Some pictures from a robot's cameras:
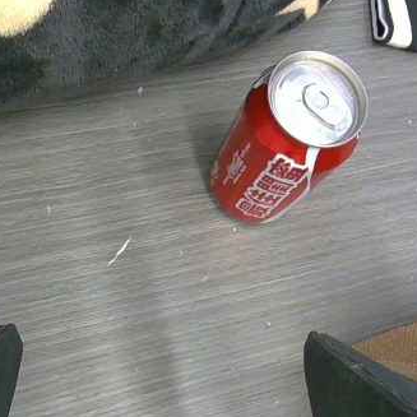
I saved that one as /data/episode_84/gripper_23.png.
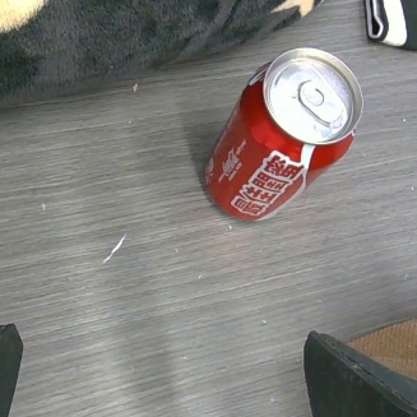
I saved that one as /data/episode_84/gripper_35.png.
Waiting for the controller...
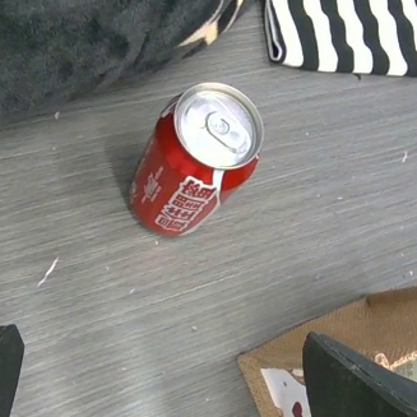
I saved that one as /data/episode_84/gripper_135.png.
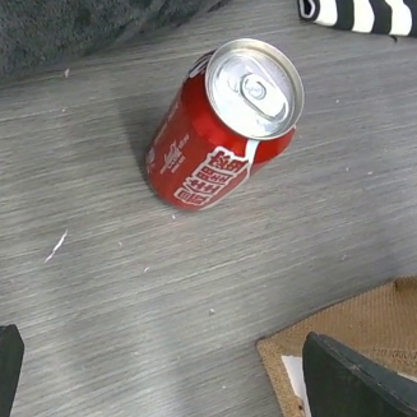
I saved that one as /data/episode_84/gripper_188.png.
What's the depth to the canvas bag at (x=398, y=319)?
Seen from the camera, the canvas bag at (x=398, y=319) lies at a depth of 311 mm.
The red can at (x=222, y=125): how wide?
The breadth of the red can at (x=222, y=125) is about 62 mm.
